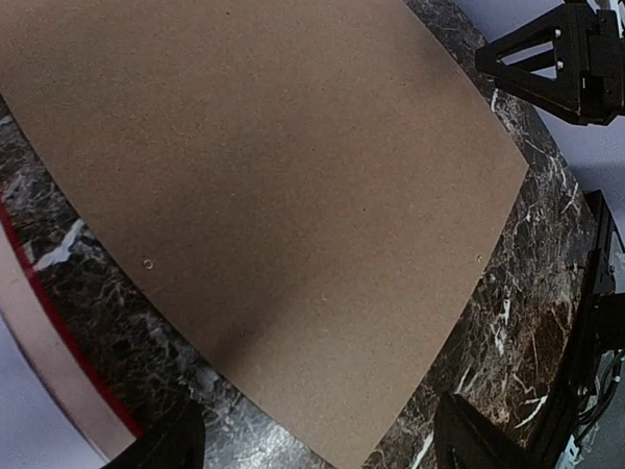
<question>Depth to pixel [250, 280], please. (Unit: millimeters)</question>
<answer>Its depth is about 162 millimeters.</answer>
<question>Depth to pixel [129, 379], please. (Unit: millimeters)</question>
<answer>Its depth is about 129 millimeters.</answer>
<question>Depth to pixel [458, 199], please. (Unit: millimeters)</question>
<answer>Its depth is about 239 millimeters.</answer>
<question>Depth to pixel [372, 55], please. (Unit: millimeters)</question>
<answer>Its depth is about 235 millimeters.</answer>
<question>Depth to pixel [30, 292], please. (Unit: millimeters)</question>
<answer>Its depth is about 116 millimeters.</answer>
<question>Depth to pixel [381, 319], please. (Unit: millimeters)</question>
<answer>Its depth is about 188 millimeters.</answer>
